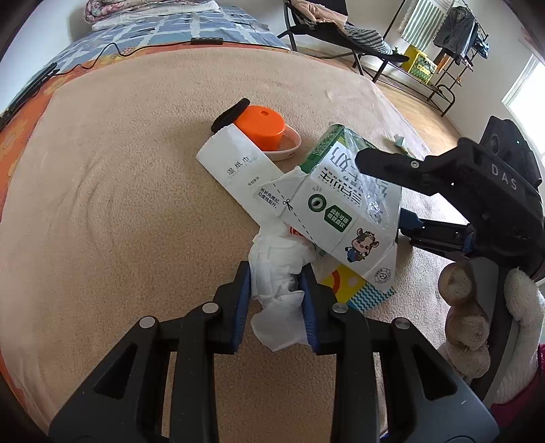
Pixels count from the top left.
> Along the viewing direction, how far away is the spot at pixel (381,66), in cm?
Around 117.1 cm.
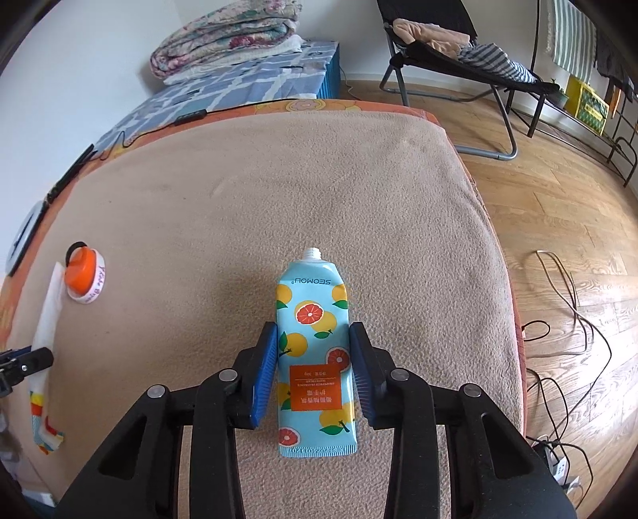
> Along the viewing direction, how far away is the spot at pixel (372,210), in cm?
Around 17.9 cm.
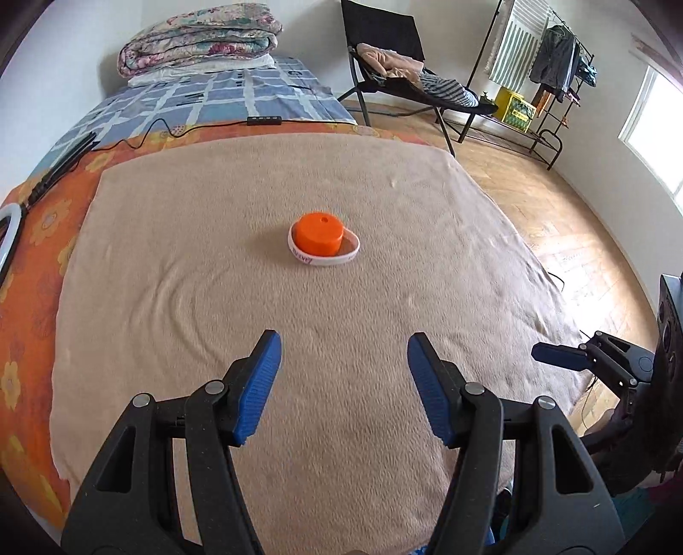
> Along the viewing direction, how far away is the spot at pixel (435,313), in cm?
Around 24.7 cm.
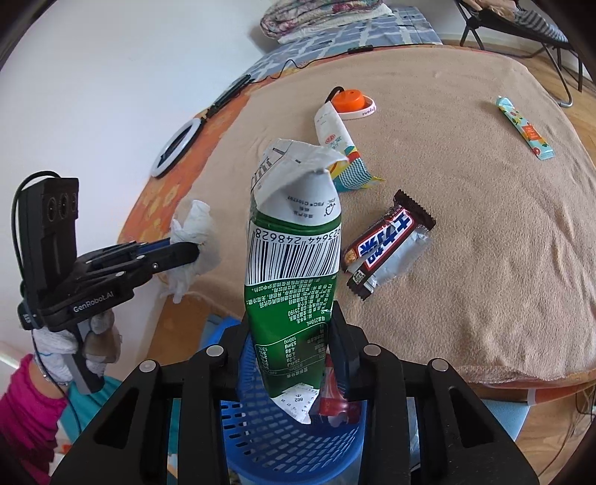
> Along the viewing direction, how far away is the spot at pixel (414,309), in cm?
Around 14.7 cm.
